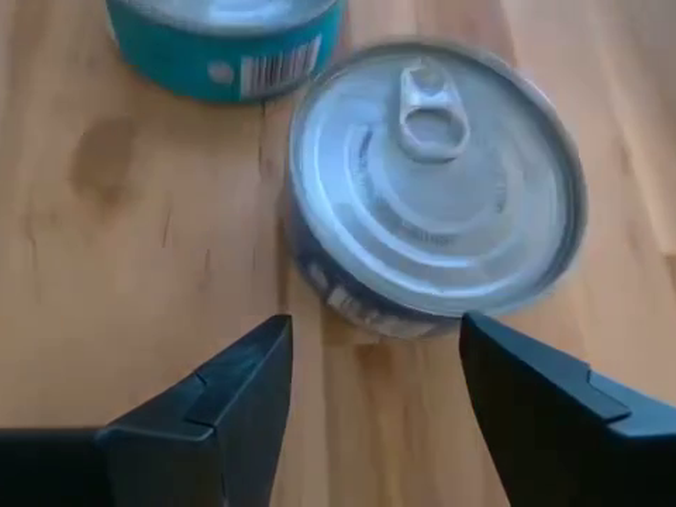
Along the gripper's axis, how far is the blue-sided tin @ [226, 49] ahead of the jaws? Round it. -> 0.05 m.
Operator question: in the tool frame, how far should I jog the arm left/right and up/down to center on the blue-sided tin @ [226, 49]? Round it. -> Left: 0.04 m; up: 0.06 m.
